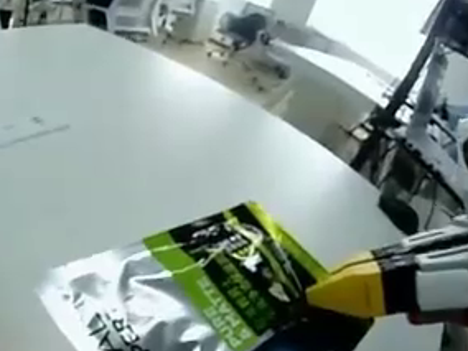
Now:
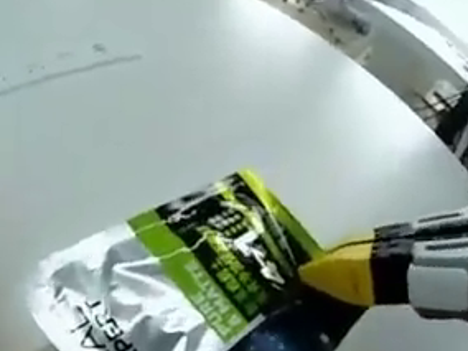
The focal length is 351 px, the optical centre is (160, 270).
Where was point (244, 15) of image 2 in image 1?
[163, 79]
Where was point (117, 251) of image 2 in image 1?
moved
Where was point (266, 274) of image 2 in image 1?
moved
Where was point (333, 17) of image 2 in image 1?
[256, 65]
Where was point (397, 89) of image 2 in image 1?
[317, 133]
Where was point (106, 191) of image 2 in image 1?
[52, 234]
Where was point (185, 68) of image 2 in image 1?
[110, 132]
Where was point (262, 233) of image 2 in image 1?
moved
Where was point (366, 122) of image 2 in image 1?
[271, 160]
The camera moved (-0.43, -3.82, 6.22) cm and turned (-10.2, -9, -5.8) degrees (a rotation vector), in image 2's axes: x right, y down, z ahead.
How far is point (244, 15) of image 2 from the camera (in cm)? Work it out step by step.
In image 1: (163, 79)
Lens distortion: too large to triangulate
Estimated depth ≈ 48.5 cm
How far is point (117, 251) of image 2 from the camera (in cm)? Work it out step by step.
In image 1: it moved, so can't triangulate
Estimated depth ≈ 15.7 cm
